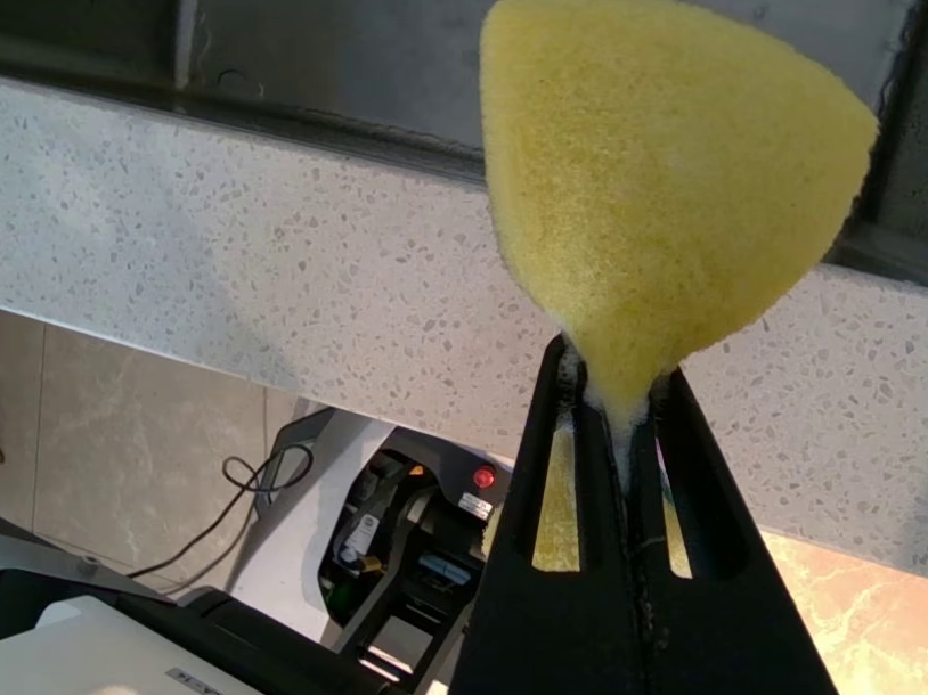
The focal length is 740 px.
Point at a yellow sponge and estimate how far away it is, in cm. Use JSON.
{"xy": [678, 139], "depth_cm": 10.7}
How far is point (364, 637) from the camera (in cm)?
93.7
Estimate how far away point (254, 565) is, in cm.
108.0
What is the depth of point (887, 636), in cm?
110.4
